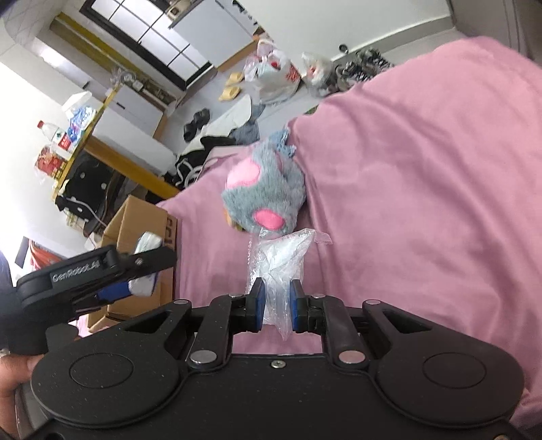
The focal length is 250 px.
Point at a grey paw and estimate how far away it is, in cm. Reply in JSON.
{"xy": [268, 196], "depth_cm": 21.8}
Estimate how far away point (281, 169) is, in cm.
23.1
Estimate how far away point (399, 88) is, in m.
0.230
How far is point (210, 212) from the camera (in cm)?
36.3
